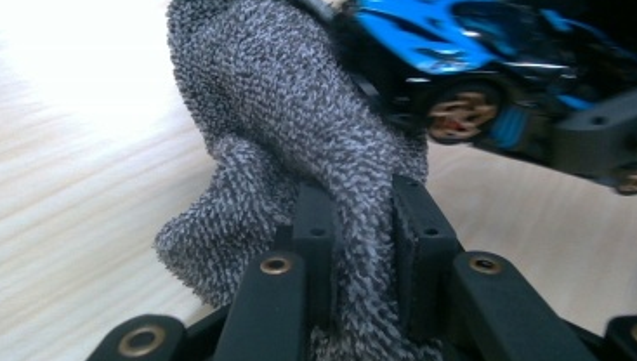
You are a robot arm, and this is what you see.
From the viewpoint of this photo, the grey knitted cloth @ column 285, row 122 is 10 centimetres away.
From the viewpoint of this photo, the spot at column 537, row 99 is 10 centimetres away.
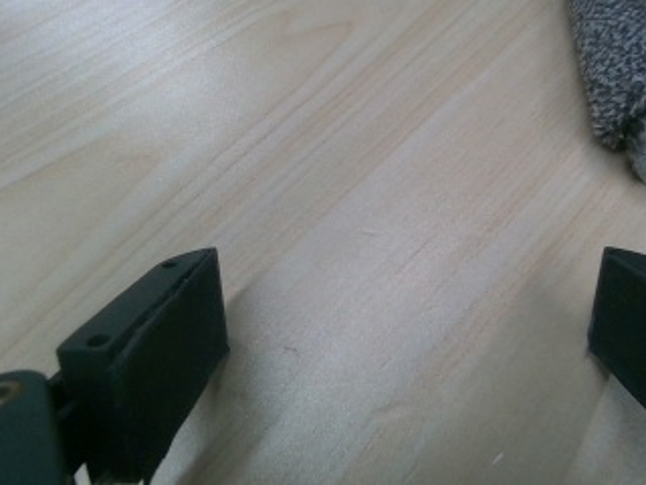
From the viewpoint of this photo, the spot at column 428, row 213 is 12 centimetres away.
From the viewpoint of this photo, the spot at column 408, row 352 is 10 centimetres away.
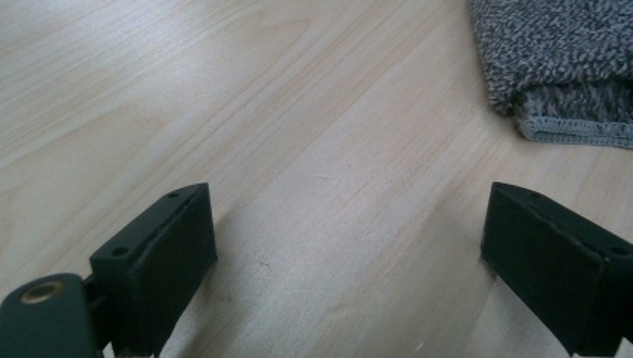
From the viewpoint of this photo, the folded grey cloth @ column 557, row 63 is 12 centimetres away.
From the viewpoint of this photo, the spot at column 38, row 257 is 10 centimetres away.
